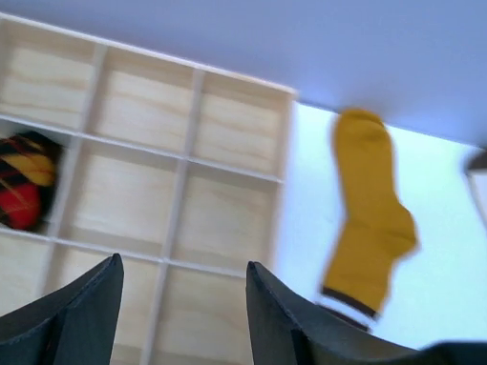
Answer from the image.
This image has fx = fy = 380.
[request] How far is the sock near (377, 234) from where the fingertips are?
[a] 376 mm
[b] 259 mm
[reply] a
